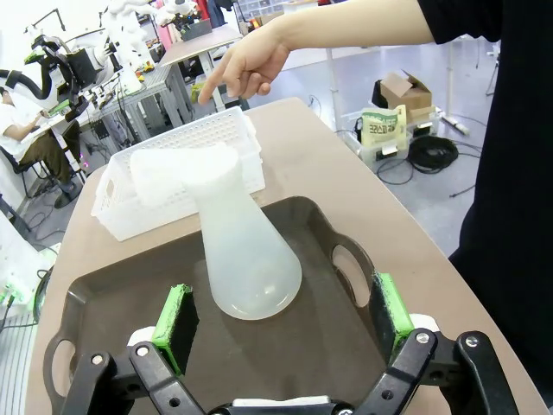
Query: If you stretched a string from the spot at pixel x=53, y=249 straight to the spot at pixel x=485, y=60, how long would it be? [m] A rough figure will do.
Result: 4.61 meters
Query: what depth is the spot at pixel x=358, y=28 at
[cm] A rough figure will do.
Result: 33 centimeters
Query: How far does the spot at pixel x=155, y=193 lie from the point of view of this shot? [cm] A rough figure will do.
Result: 44 centimeters
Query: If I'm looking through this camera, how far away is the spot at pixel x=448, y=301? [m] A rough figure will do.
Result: 0.29 meters
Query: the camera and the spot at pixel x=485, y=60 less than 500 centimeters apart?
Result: Yes
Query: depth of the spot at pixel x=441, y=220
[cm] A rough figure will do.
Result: 147 centimeters
